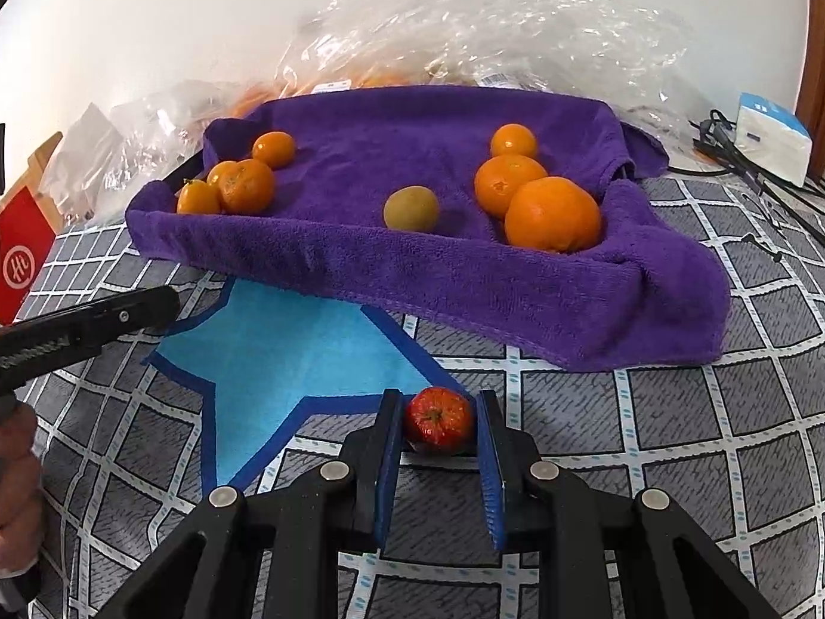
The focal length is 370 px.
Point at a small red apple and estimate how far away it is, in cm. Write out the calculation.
Position in the image: (439, 422)
Edge pixels: (436, 451), (443, 387)
Size in the image = √((443 − 436)² + (451 − 387)²) = 64 px
Real size ≈ 2.0 cm
Distance from the camera = focal length × real size / size in the image = 370 × 2.0 / 64 = 11.6 cm
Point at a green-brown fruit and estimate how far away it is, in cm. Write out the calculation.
Position in the image: (410, 209)
Edge pixels: (385, 205), (438, 210)
Size in the image = √((438 − 385)² + (210 − 205)²) = 53 px
Real size ≈ 2.6 cm
Distance from the camera = focal length × real size / size in the image = 370 × 2.6 / 53 = 18.2 cm
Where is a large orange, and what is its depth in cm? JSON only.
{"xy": [552, 214], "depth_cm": 14.0}
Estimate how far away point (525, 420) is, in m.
0.122
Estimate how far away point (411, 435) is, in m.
0.109
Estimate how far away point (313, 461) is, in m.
0.118
